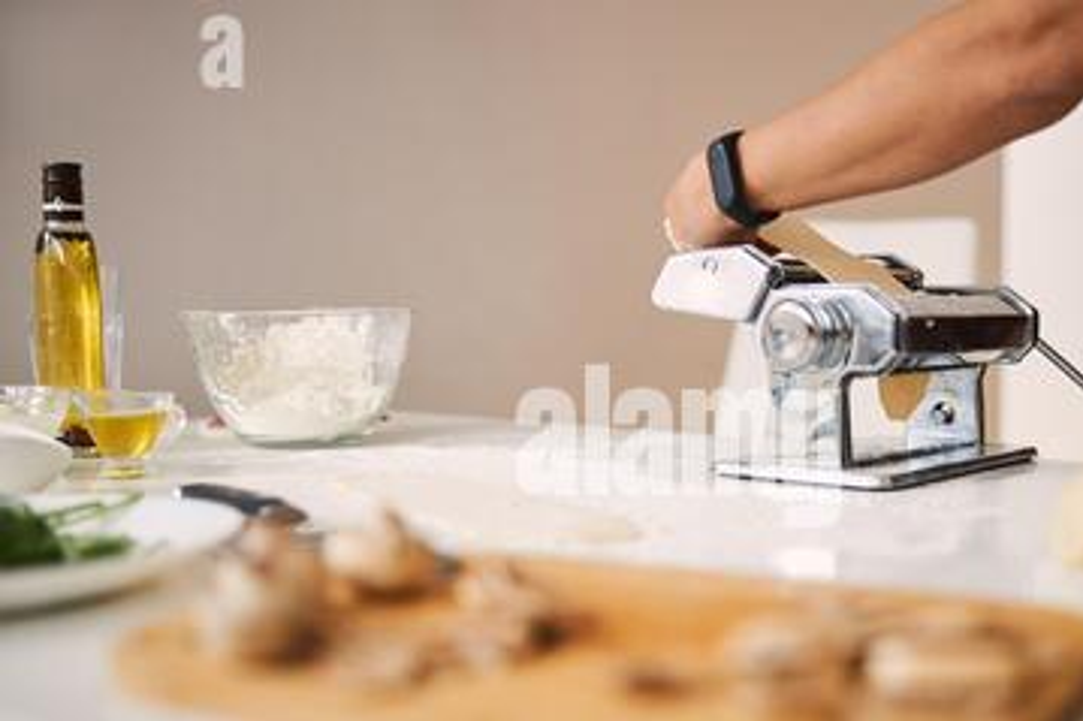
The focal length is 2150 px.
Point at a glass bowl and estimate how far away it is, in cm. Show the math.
Position in the image: (300, 369)
Edges: (200, 372), (399, 369)
Size in the image = √((399 - 200)² + (372 - 369)²) = 199 px
Real size ≈ 14.7 cm
Distance = focal length × real size / size in the image = 2150 × 14.7 / 199 = 158.8 cm
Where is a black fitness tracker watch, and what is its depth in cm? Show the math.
Position in the image: (731, 182)
Edges: (716, 140), (749, 227)
Size in the image = √((749 - 716)² + (227 - 140)²) = 93 px
Real size ≈ 6.3 cm
Distance = focal length × real size / size in the image = 2150 × 6.3 / 93 = 145.6 cm
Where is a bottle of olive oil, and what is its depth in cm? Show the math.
Position in the image: (67, 294)
Edges: (61, 164), (76, 444)
Size in the image = √((76 - 61)² + (444 - 164)²) = 280 px
Real size ≈ 21.4 cm
Distance = focal length × real size / size in the image = 2150 × 21.4 / 280 = 164.3 cm
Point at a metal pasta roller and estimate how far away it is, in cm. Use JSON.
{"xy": [858, 354], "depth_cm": 136.9}
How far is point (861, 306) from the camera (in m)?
1.364
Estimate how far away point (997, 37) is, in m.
1.334
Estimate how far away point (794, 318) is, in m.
1.366
